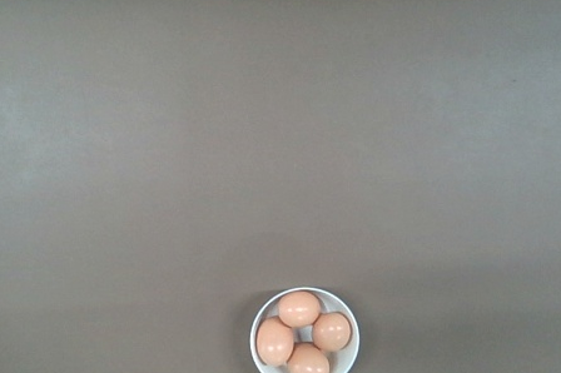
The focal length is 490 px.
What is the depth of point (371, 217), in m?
0.564
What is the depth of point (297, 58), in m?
0.548
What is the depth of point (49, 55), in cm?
54.9
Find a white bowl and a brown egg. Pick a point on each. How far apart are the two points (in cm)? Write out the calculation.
White bowl: at (342, 359), depth ≈ 54.1 cm
Brown egg: at (276, 337), depth ≈ 52.8 cm
Gap across the image ≈ 8.1 cm
Depth gap = 54.1 - 52.8 = 1.3 cm
Distance = sqrt(gap across the image^2 + depth gap^2) = sqrt(8.1^2 + 1.3^2) = 8.2 cm
